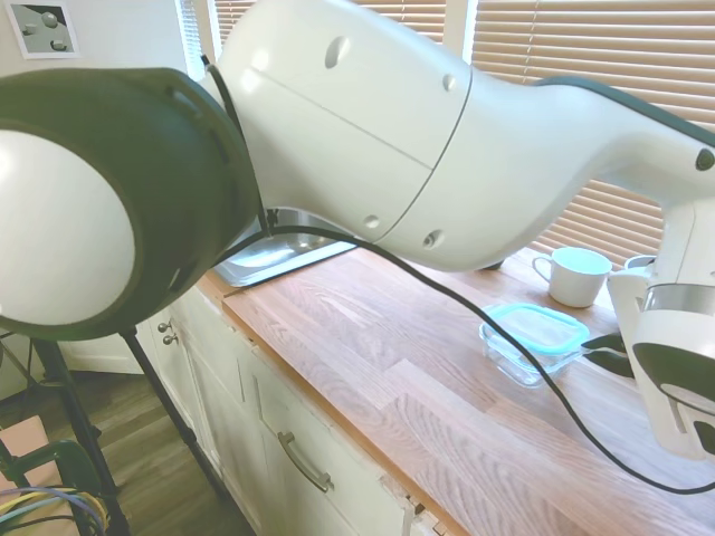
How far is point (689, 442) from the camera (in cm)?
43.0
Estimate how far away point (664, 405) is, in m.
0.45
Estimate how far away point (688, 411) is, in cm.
40.2
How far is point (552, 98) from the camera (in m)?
0.22
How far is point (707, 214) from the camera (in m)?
0.30
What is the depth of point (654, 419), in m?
0.47
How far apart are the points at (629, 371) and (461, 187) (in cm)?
44.4
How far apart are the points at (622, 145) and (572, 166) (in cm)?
5.6
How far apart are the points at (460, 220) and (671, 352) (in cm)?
20.4
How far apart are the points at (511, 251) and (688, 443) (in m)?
0.38
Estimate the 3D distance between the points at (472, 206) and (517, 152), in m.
0.03
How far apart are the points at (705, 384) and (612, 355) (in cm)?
26.2
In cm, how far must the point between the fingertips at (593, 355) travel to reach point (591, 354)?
1.7
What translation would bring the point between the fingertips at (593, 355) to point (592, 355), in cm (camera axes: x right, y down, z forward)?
-1.0, -0.3, -1.5
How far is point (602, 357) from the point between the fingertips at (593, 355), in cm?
3.6
